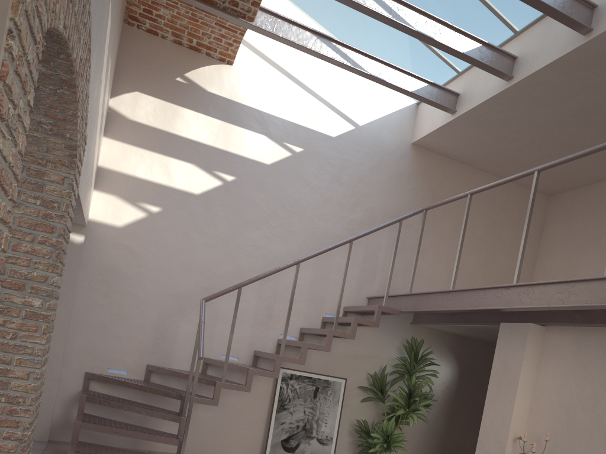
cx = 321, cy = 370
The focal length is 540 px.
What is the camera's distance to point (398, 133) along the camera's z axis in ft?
22.1

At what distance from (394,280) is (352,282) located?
0.60 m

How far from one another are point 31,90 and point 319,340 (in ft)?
16.4

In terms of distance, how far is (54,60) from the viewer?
2467mm

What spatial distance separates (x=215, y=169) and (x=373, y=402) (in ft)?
11.1

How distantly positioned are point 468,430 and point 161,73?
19.0ft

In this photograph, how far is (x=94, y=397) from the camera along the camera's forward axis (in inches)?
206

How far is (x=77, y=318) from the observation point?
5578 mm

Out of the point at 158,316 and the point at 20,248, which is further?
the point at 158,316

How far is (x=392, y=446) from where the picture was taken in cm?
625

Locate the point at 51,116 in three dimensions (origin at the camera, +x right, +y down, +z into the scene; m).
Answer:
(-1.51, -1.42, 2.99)

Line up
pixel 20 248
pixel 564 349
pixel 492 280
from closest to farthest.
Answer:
pixel 20 248 < pixel 564 349 < pixel 492 280

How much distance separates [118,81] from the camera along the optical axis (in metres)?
5.53

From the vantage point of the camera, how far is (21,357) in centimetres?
337

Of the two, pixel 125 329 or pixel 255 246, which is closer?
pixel 125 329

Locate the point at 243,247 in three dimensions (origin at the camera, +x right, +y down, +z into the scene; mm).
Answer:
(-890, -1409, 6149)

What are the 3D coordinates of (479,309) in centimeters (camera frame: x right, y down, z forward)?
(138, -53, 467)

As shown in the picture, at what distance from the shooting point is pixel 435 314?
659 cm

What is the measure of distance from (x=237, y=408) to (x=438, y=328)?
108 inches

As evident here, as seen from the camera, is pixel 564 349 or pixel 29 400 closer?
pixel 29 400

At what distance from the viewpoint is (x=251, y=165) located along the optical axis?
6103 millimetres

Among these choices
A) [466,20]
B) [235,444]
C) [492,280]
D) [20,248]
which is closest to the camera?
[20,248]

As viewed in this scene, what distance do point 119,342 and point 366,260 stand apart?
3094 mm
